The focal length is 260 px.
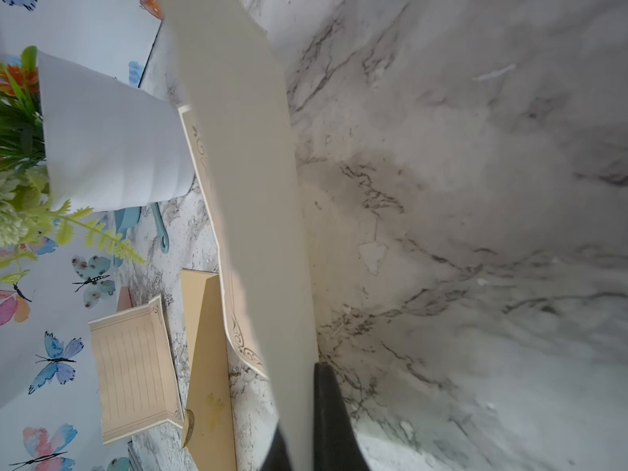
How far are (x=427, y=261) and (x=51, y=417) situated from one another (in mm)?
1036

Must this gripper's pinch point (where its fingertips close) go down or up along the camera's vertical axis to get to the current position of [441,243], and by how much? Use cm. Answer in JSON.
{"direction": "up", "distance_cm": 4.7}

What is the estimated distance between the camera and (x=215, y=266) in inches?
10.31

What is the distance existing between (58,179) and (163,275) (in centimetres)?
23.5

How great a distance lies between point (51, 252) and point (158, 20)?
2.397 ft

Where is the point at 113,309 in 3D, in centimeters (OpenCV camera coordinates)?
(-63.1, 21.5, 80.6)

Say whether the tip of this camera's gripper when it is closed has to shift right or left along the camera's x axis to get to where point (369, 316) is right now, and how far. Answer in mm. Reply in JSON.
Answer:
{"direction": "right", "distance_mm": 31}

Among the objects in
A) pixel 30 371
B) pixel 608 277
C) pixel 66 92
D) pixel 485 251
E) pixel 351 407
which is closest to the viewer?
pixel 608 277

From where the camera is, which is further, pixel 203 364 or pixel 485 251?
pixel 203 364

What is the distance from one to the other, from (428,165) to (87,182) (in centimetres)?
24.1

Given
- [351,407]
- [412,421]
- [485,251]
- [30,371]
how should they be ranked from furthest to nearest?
1. [30,371]
2. [351,407]
3. [412,421]
4. [485,251]

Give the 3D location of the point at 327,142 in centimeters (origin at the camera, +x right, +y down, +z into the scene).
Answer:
(0.7, -5.0, 15.1)

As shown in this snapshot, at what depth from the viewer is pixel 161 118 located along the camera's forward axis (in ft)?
0.794

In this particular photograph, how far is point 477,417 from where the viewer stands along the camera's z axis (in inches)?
4.21

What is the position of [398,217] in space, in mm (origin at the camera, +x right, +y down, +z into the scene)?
(40, -8, 124)

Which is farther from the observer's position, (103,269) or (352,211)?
(103,269)

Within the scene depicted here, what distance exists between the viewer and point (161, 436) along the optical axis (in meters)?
0.474

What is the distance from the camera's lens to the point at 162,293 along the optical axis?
0.406 metres

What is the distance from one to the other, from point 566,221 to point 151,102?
30.1 centimetres

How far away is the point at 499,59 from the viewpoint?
94 mm

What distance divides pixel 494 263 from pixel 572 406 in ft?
0.153

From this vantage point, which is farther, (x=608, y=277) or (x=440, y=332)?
(x=440, y=332)

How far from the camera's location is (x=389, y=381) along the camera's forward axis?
0.439 ft

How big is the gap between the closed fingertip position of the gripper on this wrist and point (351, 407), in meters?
0.074

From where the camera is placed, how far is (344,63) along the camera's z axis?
140 millimetres

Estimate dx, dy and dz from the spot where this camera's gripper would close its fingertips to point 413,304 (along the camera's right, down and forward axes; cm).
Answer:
(4.8, -2.1, 2.7)

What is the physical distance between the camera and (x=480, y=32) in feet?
0.320
